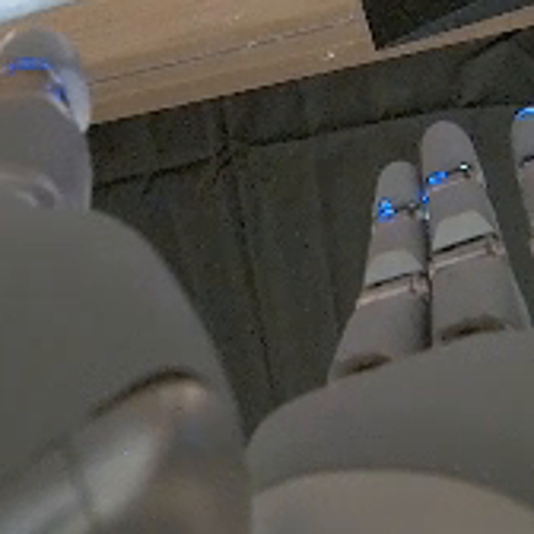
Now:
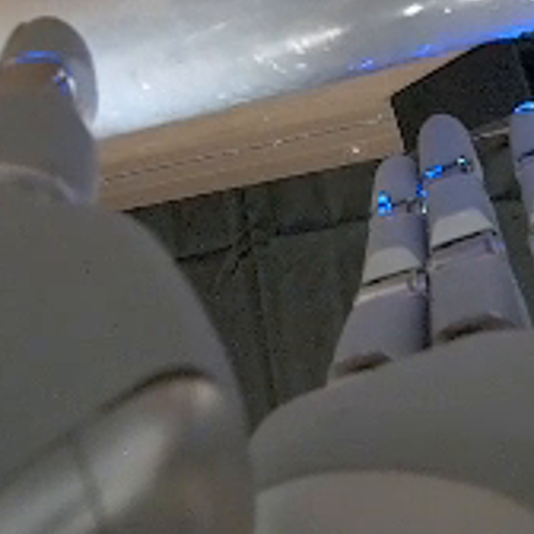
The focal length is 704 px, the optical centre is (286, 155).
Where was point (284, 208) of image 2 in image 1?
[262, 117]
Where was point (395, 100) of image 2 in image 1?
out of view
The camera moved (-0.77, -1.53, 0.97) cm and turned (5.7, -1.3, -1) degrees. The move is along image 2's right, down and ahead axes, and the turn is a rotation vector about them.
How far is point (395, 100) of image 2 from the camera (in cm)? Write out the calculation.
Same point in image 1: out of view, so can't triangulate
Depth by eye ≈ 44.5 cm
